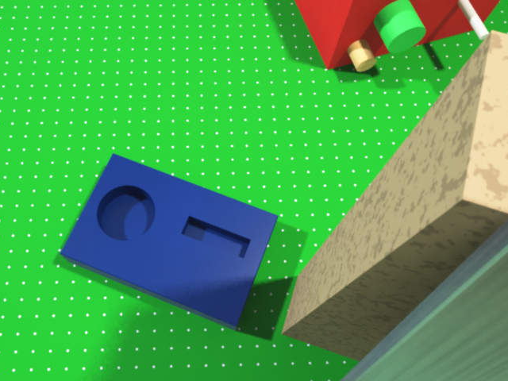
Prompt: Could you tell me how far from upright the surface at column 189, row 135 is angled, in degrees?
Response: 90°

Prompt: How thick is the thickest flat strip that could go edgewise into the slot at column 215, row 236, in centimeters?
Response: 1.0 cm

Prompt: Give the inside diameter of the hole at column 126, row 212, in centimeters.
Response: 2.9 cm

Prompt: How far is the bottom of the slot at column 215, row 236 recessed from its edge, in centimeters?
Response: 0.9 cm

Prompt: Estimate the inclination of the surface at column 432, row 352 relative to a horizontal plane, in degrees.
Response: 74°

